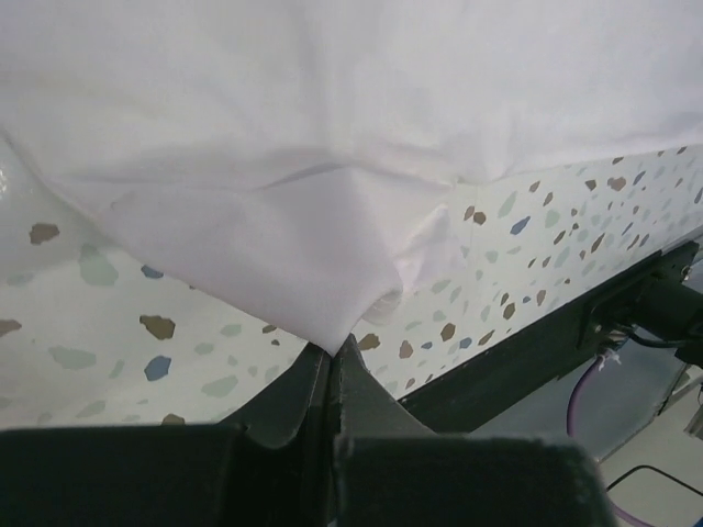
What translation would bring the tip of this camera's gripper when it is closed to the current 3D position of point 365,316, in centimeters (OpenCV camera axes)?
(1.2, 0.7, 12.4)

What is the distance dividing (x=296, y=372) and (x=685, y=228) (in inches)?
22.18

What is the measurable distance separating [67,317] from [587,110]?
1.070 ft

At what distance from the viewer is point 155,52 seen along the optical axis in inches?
5.85

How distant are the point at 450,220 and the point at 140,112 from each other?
0.603 ft

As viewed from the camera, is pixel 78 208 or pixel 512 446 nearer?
pixel 512 446

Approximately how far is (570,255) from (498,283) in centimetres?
9.1

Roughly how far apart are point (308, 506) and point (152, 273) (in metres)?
0.15

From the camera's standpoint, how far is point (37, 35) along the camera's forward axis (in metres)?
0.13

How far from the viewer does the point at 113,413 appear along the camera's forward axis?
21.4 centimetres

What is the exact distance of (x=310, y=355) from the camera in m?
0.12

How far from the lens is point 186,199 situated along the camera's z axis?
0.18 metres

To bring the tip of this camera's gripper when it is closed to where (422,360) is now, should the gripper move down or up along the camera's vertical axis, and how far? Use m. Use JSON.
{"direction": "down", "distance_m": 0.050}

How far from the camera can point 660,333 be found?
45.1 cm

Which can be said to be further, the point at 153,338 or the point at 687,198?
the point at 687,198

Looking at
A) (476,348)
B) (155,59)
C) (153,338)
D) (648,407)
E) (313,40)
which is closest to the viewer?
(155,59)

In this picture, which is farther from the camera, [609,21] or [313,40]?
[609,21]

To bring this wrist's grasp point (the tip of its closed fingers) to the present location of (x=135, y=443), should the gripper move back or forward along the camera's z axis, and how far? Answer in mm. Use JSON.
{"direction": "back", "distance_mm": 116}

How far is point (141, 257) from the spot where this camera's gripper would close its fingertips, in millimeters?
93

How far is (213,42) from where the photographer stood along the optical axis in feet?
0.51

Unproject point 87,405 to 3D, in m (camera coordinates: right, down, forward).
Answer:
(-0.131, 0.067, 0.204)

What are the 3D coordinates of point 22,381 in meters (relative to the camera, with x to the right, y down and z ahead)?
(-0.145, 0.049, 0.182)

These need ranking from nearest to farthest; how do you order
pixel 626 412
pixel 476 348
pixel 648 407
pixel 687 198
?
1. pixel 476 348
2. pixel 687 198
3. pixel 626 412
4. pixel 648 407

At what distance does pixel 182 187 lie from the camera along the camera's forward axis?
0.580 feet

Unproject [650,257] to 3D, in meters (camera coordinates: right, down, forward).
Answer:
(0.331, -0.011, 0.479)

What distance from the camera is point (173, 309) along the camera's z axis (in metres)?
0.20

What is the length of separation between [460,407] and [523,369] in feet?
0.27
